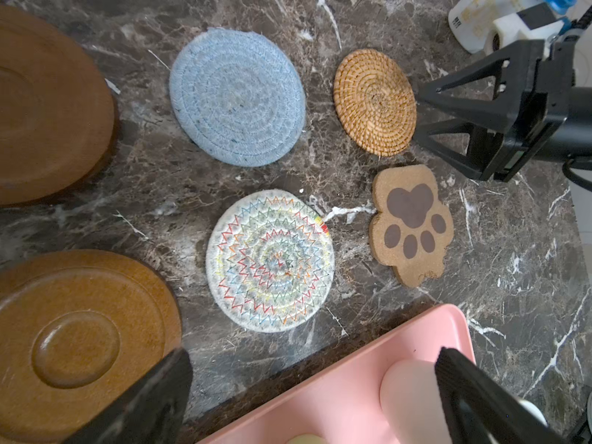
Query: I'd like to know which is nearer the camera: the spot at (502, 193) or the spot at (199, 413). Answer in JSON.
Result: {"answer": "spot at (199, 413)"}
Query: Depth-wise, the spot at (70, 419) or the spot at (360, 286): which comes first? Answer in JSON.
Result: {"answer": "spot at (70, 419)"}
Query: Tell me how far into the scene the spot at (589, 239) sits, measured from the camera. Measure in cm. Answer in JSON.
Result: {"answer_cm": 44.5}
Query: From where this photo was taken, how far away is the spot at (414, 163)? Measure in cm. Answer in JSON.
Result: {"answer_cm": 27.5}
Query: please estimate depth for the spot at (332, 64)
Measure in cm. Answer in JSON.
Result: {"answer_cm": 24.5}
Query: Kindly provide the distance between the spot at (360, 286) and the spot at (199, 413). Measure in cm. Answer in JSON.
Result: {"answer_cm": 15.8}
